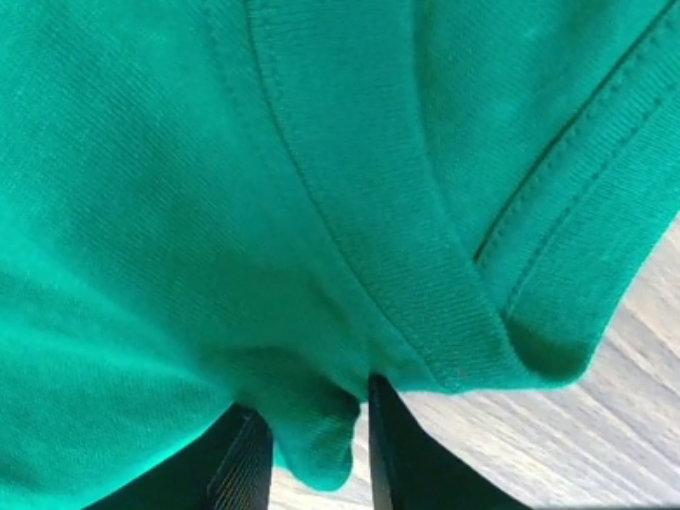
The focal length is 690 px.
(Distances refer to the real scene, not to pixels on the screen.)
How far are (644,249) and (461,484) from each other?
56mm

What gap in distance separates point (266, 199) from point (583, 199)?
0.050m

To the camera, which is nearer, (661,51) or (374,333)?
(661,51)

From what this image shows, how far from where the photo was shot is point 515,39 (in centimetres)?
9.5

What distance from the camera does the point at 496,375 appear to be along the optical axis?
136 mm

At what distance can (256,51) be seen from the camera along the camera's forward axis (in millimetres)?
93

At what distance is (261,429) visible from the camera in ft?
0.403

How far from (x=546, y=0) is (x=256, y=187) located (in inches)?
1.94

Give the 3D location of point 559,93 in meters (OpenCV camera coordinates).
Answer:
(0.032, -0.023, 0.100)

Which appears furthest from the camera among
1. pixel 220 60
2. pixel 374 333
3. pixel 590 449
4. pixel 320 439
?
pixel 590 449

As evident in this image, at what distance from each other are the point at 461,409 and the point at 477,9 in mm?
95

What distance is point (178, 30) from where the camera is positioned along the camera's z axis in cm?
9.1

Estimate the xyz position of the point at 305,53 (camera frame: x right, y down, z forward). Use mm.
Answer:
(-5, -27, 93)

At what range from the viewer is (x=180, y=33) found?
9.1 cm

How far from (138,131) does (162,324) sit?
0.038 m

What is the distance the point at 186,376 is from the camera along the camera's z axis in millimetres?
137

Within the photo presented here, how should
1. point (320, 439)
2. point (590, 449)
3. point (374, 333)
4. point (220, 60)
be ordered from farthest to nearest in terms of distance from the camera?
point (590, 449) > point (320, 439) > point (374, 333) > point (220, 60)

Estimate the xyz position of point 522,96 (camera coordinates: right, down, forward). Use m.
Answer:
(0.026, -0.023, 0.100)

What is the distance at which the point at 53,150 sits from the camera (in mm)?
101

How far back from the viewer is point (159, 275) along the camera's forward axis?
0.117 meters

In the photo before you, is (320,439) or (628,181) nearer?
(628,181)

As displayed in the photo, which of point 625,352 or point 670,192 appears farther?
point 625,352

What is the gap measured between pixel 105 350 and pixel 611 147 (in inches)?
3.86
